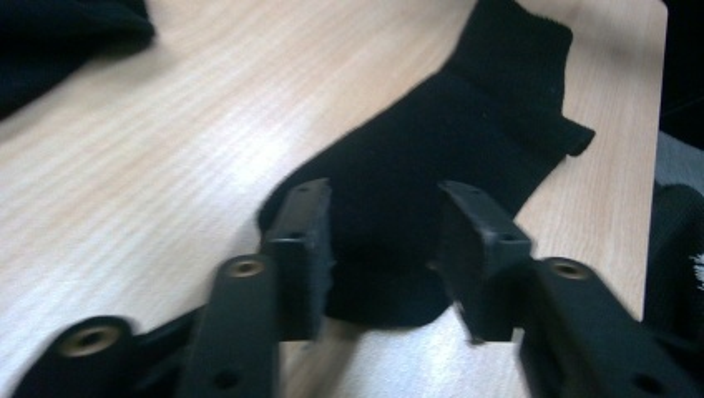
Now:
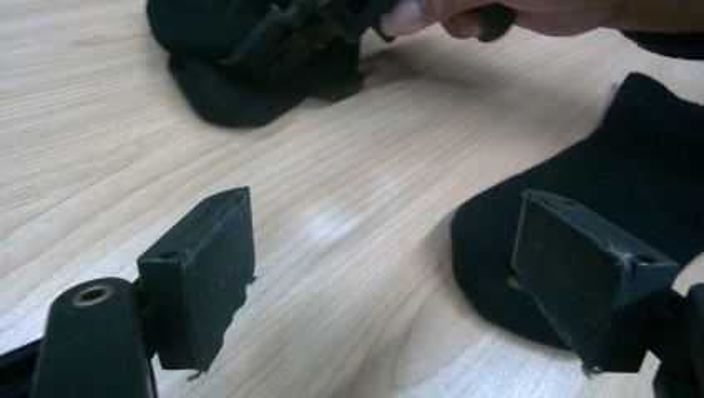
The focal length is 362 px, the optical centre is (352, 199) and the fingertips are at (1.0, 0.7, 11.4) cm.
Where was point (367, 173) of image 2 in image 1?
[167, 159]
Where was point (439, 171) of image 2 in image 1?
[262, 139]
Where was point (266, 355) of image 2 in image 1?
out of view
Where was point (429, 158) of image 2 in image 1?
[249, 125]
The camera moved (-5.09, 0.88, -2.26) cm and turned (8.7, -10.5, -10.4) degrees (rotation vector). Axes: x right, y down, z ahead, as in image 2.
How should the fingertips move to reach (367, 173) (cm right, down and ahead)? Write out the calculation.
Match in image 1: (167, 159)
Lens distortion: small
Corrected for the turn = (167, 159) rotated by (-8.7, 10.5, 10.4) degrees = (250, 190)
Parallax in x = 250 - 367 = -117 px
Pixels from centre = 250 - 352 = -102 px
Depth = (focal length * move right - pixels from centre * move ahead) / parallax = (362 * (-5.09) - (-102) * (-2.26)) / (-117) = (-1842.58 - 230.52) / (-117) = -2073.1 / (-117) = 17.7 cm
Right of the camera = (x - centre x) * depth / focal length = (367 - 352) * 17.7 / 362 = 0.7 cm
Down from the camera = (y - centre y) * depth / focal length = (173 - 199) * 17.7 / 362 = -1.3 cm
From the fingertips = (right, down, depth) - fingertips = (0.7, -1.3, 17.7) - (1.0, 0.7, 11.4) = (-0.3, -2.0, 6.3) cm
If I closed now, would that point be between the fingertips? no
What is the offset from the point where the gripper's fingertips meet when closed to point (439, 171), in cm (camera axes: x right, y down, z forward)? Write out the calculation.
Match in image 1: (262, 139)
Lens distortion: small
Corrected for the turn = (262, 139) rotated by (-8.7, 10.5, 10.4) degrees = (338, 186)
Parallax in x = 338 - 439 = -101 px
Pixels from centre = 338 - 352 = -14 px
Depth = (focal length * move right - pixels from centre * move ahead) / parallax = (362 * (-5.09) - (-14) * (-2.26)) / (-101) = (-1842.58 - 31.64) / (-101) = -1874.22 / (-101) = 18.6 cm
Right of the camera = (x - centre x) * depth / focal length = (439 - 352) * 18.6 / 362 = 4.5 cm
Down from the camera = (y - centre y) * depth / focal length = (171 - 199) * 18.6 / 362 = -1.4 cm
From the fingertips = (right, down, depth) - fingertips = (4.5, -1.4, 18.6) - (1.0, 0.7, 11.4) = (3.5, -2.1, 7.2) cm
If I closed now, would that point be between the fingertips? no
